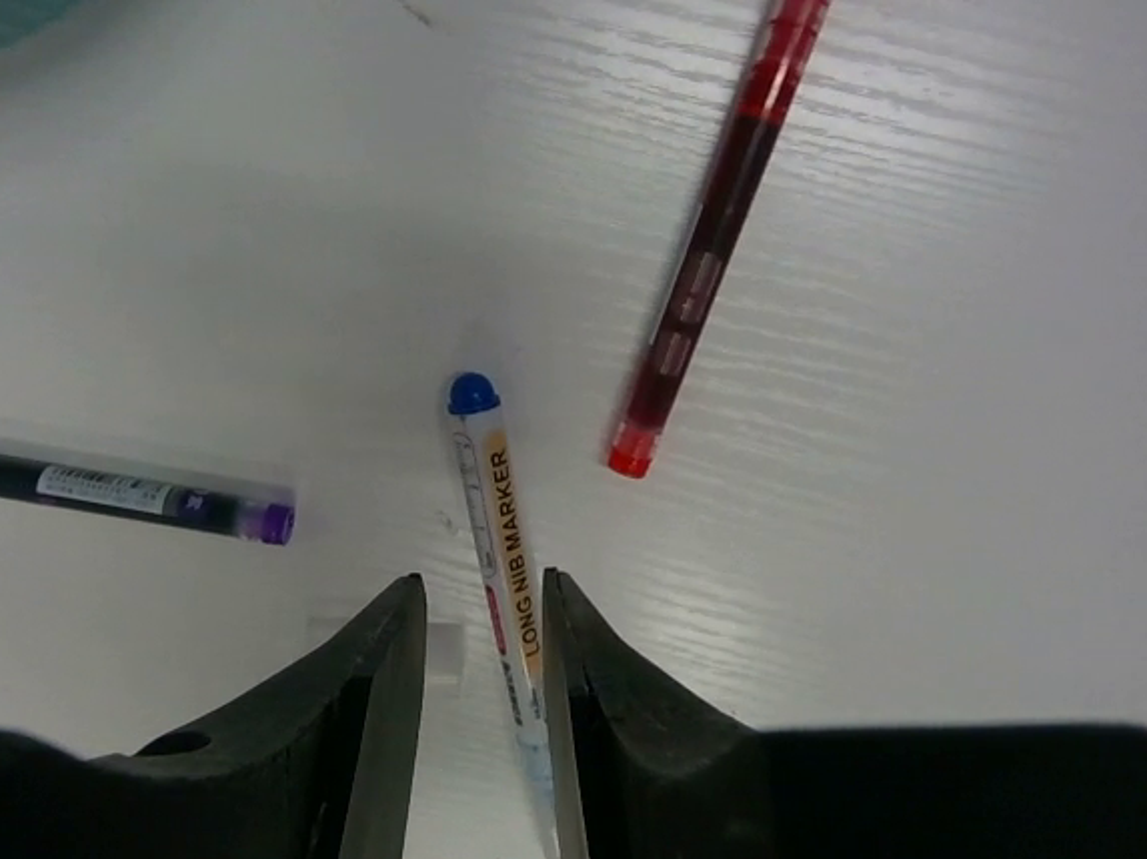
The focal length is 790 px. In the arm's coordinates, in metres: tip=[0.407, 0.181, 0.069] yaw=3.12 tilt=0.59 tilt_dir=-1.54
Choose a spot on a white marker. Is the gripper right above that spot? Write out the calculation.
White marker: at (509, 571)
Going straight down, the gripper lands at: (493, 527)
Offset right in the picture ≈ 0.004 m
Offset up in the picture ≈ -0.011 m
Picture right, in the arm's axes = (cos(yaw), sin(yaw)) = (cos(3.12), sin(3.12)) = (-1.000, 0.022)
Picture up, in the arm's axes = (-sin(yaw), cos(yaw)) = (-0.022, -1.000)
Move = offset right * picture right + offset up * picture up = 0.004 * (-1.000, 0.022) + (-0.011) * (-0.022, -1.000) = (-0.004, 0.011) m
Goal = tip + move = (0.407, 0.181) + (-0.004, 0.011) = (0.403, 0.192) m
Distance to move = sqrt((-0.004)^2 + 0.011^2) = 0.012 m
Lined up (within 0.02 m)? 0.012 < 0.02, so yes
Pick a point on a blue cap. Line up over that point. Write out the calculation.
Blue cap: at (473, 395)
Going straight down, the gripper lands at: (493, 527)
Offset right in the picture ≈ -0.003 m
Offset up in the picture ≈ 0.031 m
Picture right, in the arm's axes = (cos(yaw), sin(yaw)) = (cos(3.12), sin(3.12)) = (-1.000, 0.022)
Picture up, in the arm's axes = (-sin(yaw), cos(yaw)) = (-0.022, -1.000)
Move = offset right * picture right + offset up * picture up = -0.003 * (-1.000, 0.022) + 0.031 * (-0.022, -1.000) = (0.002, -0.031) m
Goal = tip + move = (0.407, 0.181) + (0.002, -0.031) = (0.409, 0.150) m
Distance to move = sqrt(0.002^2 + (-0.031)^2) = 0.031 m
Lined up before moving (within 0.02 m)? 0.031 >= 0.02, so no
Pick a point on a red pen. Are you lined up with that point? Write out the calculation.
Red pen: at (793, 29)
Going straight down, the gripper lands at: (493, 527)
Offset right in the picture ≈ 0.059 m
Offset up in the picture ≈ 0.101 m
Picture right, in the arm's axes = (cos(yaw), sin(yaw)) = (cos(3.12), sin(3.12)) = (-1.000, 0.022)
Picture up, in the arm's axes = (-sin(yaw), cos(yaw)) = (-0.022, -1.000)
Move = offset right * picture right + offset up * picture up = 0.059 * (-1.000, 0.022) + 0.101 * (-0.022, -1.000) = (-0.061, -0.100) m
Goal = tip + move = (0.407, 0.181) + (-0.061, -0.100) = (0.346, 0.081) m
Distance to move = sqrt((-0.061)^2 + (-0.100)^2) = 0.117 m
Lined up (within 0.02 m)? 0.117 >= 0.02, so no
